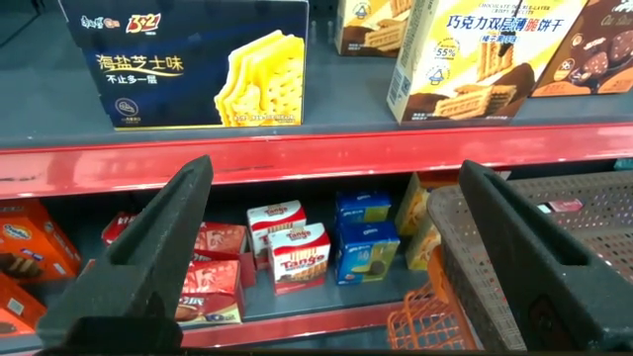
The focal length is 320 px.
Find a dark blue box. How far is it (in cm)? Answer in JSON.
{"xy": [188, 59], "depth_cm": 24.3}
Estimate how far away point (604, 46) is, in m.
0.317
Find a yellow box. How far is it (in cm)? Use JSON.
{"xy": [475, 54], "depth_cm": 25.9}
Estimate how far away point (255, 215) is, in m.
0.586
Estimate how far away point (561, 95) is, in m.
0.352
